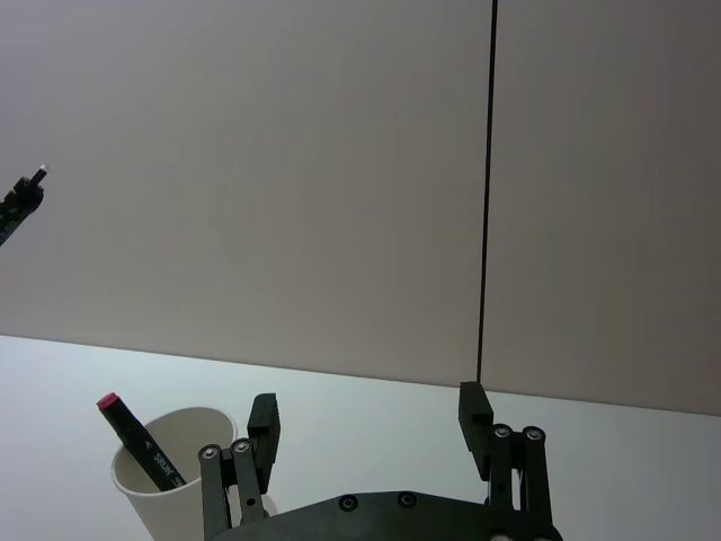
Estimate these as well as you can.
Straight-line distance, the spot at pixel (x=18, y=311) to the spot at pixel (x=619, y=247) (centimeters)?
92.8 centimeters
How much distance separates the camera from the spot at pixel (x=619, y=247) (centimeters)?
49.5 centimeters
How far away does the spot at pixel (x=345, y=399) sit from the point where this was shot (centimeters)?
60.7 centimeters
